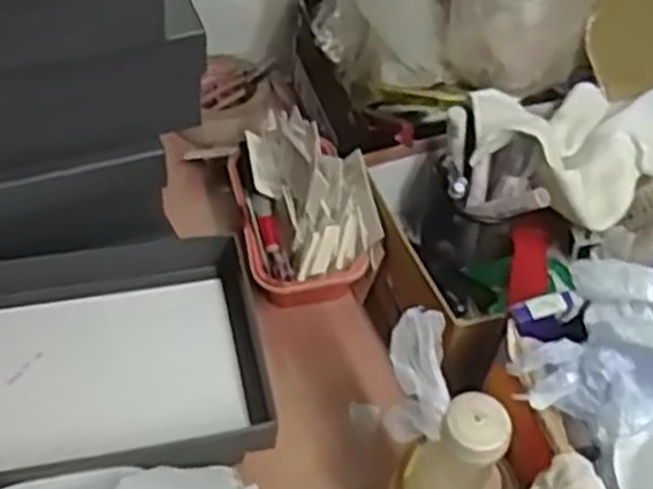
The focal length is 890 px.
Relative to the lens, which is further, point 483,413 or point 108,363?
point 108,363

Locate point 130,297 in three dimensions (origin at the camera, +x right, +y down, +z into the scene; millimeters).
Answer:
(-149, 40, 674)

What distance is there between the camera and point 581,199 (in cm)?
70.2

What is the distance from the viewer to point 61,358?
64.0 cm

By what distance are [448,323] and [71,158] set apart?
30.3cm

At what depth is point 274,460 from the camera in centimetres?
73.0

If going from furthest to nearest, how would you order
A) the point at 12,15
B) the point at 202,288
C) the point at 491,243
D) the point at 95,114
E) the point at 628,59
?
the point at 628,59
the point at 491,243
the point at 202,288
the point at 95,114
the point at 12,15

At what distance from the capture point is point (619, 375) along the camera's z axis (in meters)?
0.568

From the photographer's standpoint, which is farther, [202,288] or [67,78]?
[202,288]

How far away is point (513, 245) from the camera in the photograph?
2.594 feet

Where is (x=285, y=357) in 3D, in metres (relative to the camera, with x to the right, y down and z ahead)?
(-0.036, 0.095, 0.756)

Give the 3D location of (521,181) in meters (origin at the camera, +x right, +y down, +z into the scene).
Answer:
(0.162, -0.053, 0.745)

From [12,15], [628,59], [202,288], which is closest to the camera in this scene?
[12,15]

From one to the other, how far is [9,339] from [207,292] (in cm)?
14.8

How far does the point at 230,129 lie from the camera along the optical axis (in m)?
0.892

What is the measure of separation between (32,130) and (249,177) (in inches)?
9.21

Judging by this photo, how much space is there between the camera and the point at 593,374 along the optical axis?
58.2 cm

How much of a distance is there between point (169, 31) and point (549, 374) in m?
0.338

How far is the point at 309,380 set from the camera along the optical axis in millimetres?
751

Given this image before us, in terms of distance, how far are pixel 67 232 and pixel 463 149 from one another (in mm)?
332

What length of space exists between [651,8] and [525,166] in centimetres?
26.5

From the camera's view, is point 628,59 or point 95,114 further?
point 628,59

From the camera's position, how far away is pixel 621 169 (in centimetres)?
76.3
